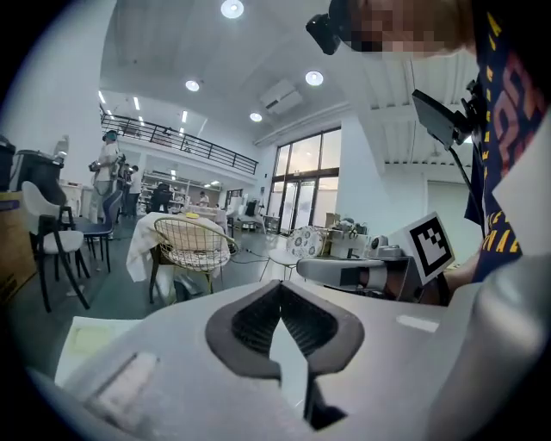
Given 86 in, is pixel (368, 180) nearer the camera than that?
no
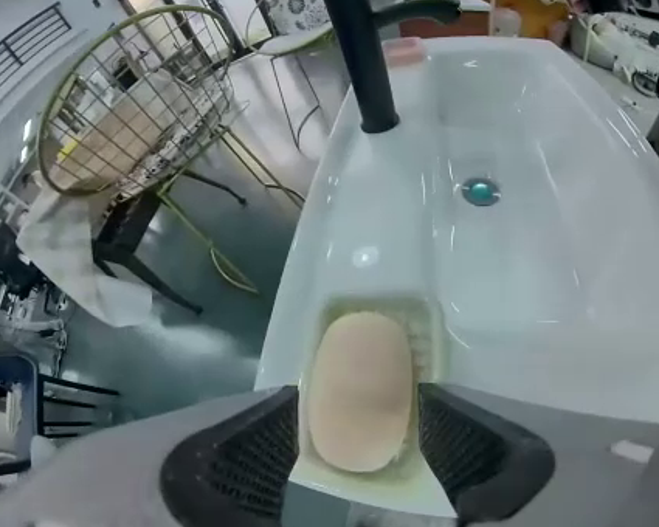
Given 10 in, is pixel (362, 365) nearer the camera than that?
yes
